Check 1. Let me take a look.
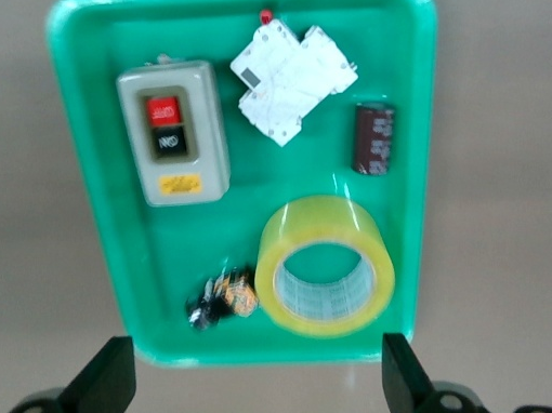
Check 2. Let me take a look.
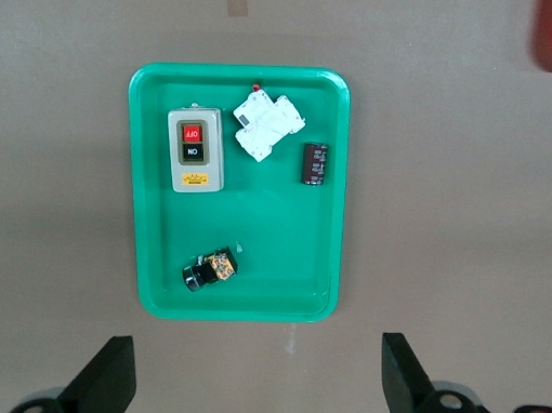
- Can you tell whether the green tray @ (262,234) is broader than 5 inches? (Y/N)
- Y
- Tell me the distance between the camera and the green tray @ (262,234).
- About 22 inches
